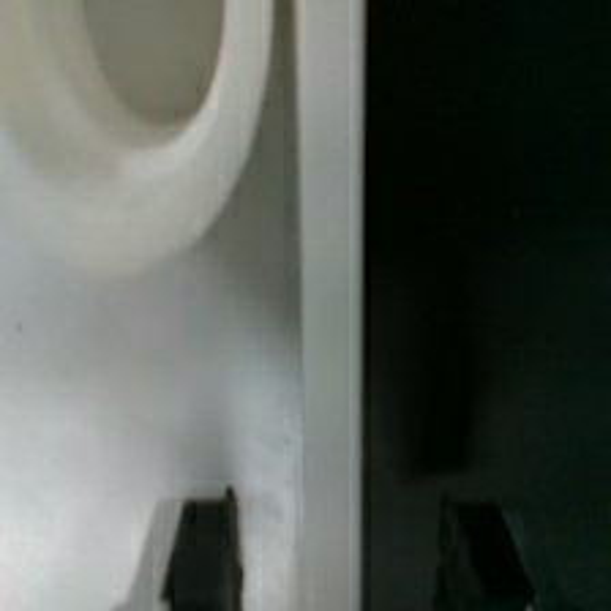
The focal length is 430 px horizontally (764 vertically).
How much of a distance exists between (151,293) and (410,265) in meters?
0.05

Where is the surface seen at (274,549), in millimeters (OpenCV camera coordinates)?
(-7, 29, 90)

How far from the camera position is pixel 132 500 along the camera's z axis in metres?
0.09

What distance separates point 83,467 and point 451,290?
0.241ft

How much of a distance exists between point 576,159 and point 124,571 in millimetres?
98

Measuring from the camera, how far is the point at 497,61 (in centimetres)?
7.4

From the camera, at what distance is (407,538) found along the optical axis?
0.09m

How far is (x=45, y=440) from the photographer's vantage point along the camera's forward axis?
0.08 meters

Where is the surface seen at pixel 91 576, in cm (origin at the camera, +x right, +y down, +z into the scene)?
(-4.5, 3.2, 8.8)

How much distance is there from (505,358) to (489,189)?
20mm

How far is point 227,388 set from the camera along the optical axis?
82mm

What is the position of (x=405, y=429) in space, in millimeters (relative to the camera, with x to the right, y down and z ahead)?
(19, 15, 88)

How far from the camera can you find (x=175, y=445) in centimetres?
8.4

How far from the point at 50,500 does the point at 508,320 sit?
9.2 centimetres

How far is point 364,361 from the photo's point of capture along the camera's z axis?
0.08 metres

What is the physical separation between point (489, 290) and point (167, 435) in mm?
64

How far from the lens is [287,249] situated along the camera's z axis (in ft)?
0.26

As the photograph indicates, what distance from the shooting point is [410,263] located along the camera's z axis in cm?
8.1
